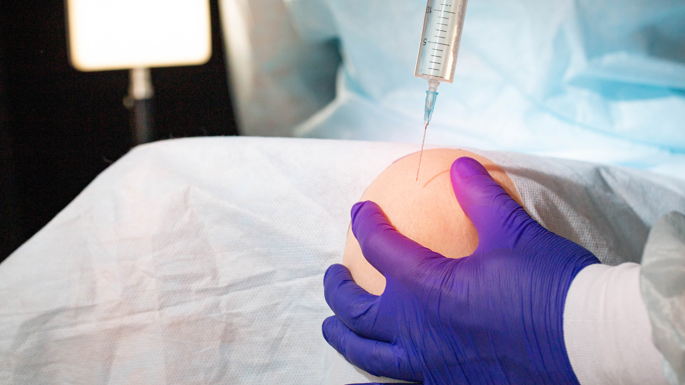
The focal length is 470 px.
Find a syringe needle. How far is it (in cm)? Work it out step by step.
Position in the image: (422, 150)
Endpoints: (416, 179), (426, 123)
Size in the image = sqrt((426 - 416)^2 + (179 - 123)^2) = 57 px
Real size ≈ 2.8 cm
Depth = focal length * real size / size in the image = 470 * 2.8 / 57 = 23.1 cm
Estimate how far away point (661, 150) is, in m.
0.302
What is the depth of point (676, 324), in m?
0.144
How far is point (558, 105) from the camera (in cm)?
30.7
